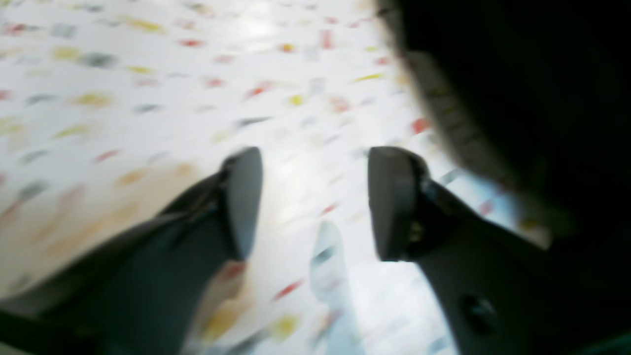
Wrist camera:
Pixel (183, 32) closer than pixel (286, 255)? Format: JSON
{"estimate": false}
What distance is there between pixel (354, 237) and the speckled counter located at (148, 74)? Use inches. Format: JSON
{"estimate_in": 7.0}
what is distance between pixel (270, 79) and pixel (223, 68)
Use inches. Format: JSON
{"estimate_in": 1.4}
Report the depth value at the speckled counter located at (148, 74). Use inches. Format: JSON
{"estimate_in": 7.2}
Depth to pixel (350, 199), please. Use inches. Format: JSON
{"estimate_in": 7.2}
Work out how far pixel (270, 79) is from the camera's viewpoint. Use inches. Format: JSON
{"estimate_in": 7.9}
Tell me the distance from the viewpoint to pixel (153, 49). Use inches. Format: JSON
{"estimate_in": 7.5}
From the camera, how far is pixel (354, 237)? Use inches. Format: JSON
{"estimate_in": 6.9}
